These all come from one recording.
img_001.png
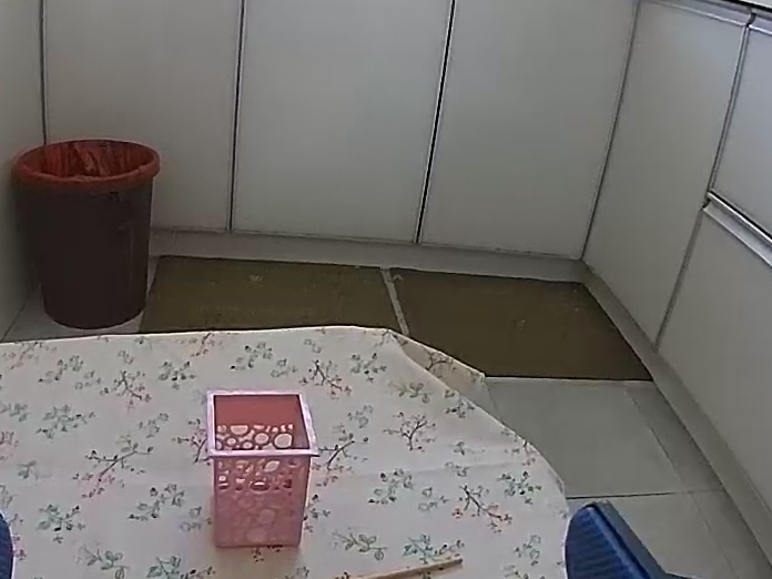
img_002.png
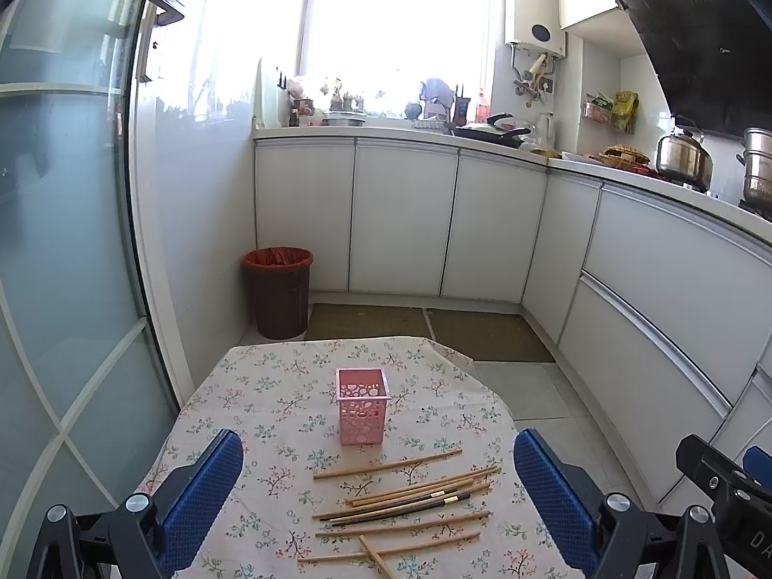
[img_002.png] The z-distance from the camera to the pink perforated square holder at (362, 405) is nineteen inches.
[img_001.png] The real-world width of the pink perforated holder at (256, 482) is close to three inches.
